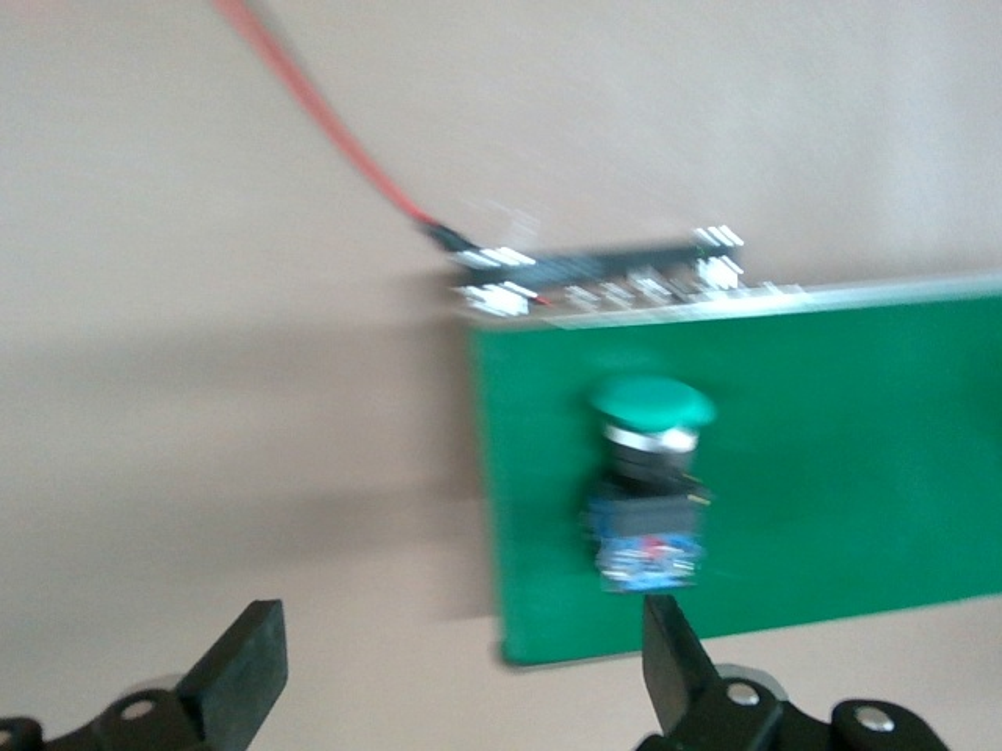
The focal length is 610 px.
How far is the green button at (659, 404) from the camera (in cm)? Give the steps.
Real size: about 4.7 cm
Endpoints: (592, 404), (711, 404)
Size in the image = 711 - 592 = 119 px
Depth = focal length * real size / size in the image = 610 * 4.7 / 119 = 24.1 cm
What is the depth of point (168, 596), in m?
0.310
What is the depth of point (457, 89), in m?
0.267
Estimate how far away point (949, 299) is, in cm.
24.5
